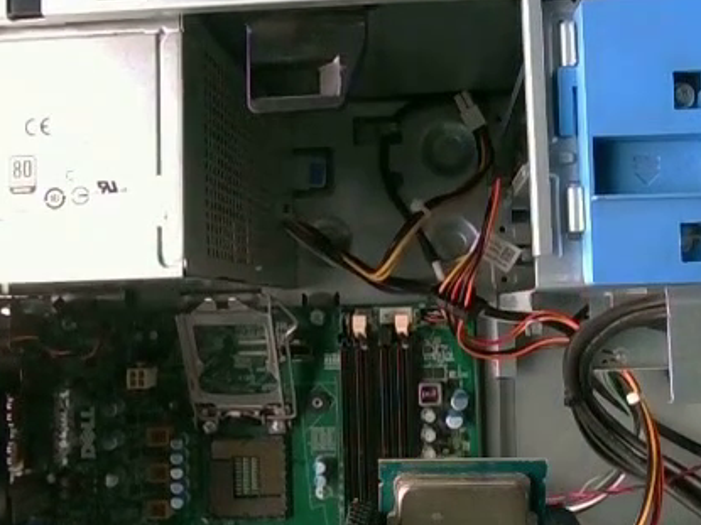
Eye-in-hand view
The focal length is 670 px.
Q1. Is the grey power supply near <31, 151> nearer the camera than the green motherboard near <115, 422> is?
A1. yep

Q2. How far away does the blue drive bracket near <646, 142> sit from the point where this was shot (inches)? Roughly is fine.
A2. 7 in

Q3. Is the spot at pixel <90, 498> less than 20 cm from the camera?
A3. nope

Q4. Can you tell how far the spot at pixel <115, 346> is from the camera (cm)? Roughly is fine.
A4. 36 cm

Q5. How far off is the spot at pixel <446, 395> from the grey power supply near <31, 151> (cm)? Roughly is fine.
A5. 21 cm

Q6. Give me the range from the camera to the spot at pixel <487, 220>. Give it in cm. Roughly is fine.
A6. 29 cm

